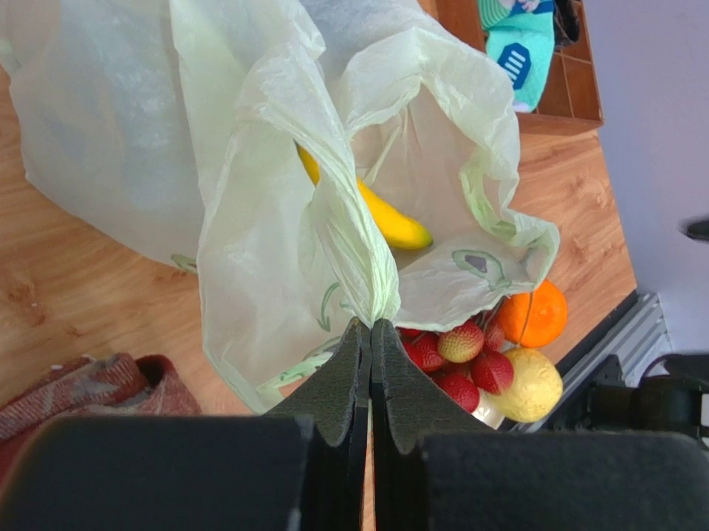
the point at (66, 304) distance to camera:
29.7 cm
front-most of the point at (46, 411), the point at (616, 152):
the point at (46, 411)
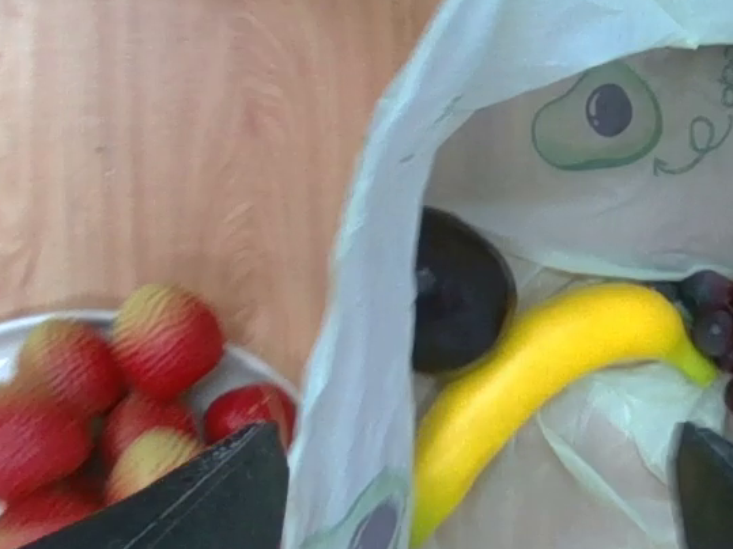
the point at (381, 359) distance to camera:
24.5 cm
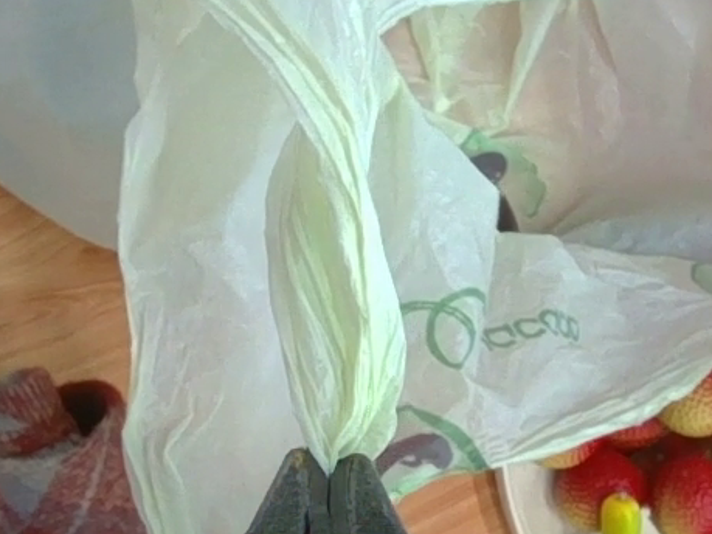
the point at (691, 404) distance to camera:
40.9 cm
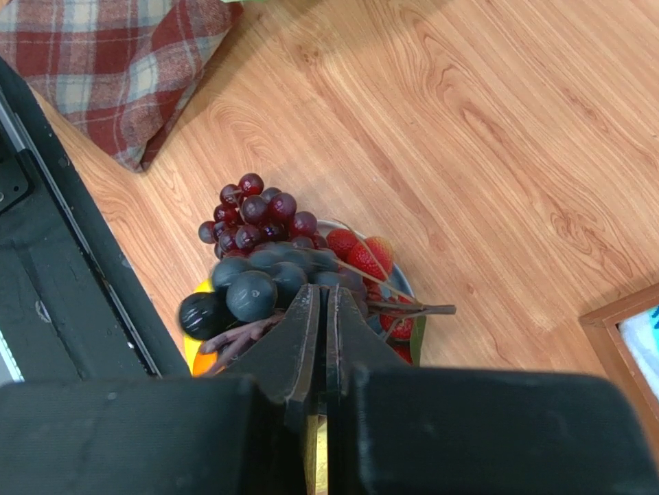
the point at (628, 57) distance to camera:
40.2 cm
